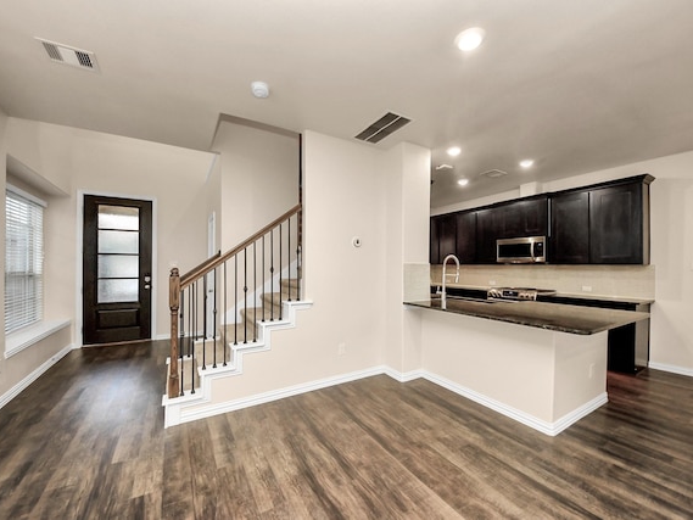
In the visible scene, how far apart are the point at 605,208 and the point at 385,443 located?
4.21 m

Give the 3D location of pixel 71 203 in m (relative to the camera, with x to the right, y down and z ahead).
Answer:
(-4.25, -0.86, 4.62)

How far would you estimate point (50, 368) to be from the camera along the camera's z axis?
3.74 m

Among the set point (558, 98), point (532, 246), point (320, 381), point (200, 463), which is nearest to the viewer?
point (200, 463)

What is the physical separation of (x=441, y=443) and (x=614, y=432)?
1411 mm

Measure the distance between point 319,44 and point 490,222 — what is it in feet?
15.1

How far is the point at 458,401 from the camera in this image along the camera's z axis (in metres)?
2.99

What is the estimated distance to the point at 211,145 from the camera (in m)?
3.59

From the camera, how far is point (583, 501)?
174 cm

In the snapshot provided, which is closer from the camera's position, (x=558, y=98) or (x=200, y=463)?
(x=200, y=463)

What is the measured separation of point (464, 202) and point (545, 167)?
229 cm

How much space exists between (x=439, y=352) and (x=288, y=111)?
2943 millimetres

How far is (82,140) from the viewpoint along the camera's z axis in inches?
187

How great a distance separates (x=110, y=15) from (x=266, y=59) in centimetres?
87

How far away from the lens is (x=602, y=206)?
414 cm

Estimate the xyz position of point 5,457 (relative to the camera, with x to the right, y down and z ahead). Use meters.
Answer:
(-2.33, 1.35, 2.04)

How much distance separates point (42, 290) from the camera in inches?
171

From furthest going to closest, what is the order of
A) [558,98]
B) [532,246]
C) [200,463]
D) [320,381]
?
1. [532,246]
2. [320,381]
3. [558,98]
4. [200,463]

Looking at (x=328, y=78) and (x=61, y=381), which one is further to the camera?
(x=61, y=381)

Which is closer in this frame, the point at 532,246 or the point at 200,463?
the point at 200,463

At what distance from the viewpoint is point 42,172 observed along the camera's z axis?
366 cm

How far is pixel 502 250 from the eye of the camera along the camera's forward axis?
17.5 feet

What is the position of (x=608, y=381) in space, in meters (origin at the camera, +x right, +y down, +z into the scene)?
(2.97, 1.38, 3.50)
